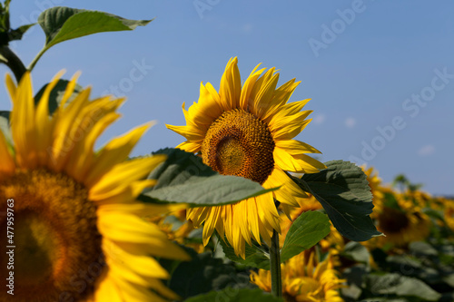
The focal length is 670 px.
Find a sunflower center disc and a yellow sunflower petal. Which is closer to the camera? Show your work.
Sunflower center disc: at (239, 146), depth ≈ 94.4 cm
Yellow sunflower petal: at (122, 174), depth ≈ 55.0 cm
Comparison: 55.0 < 94.4
Closer to the camera: yellow sunflower petal
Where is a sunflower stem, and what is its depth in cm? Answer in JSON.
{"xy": [275, 266], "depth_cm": 82.2}
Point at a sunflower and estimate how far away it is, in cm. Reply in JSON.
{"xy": [249, 150], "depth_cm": 93.0}
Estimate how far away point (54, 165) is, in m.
0.579
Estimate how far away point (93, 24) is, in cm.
67.6
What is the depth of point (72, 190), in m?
0.577
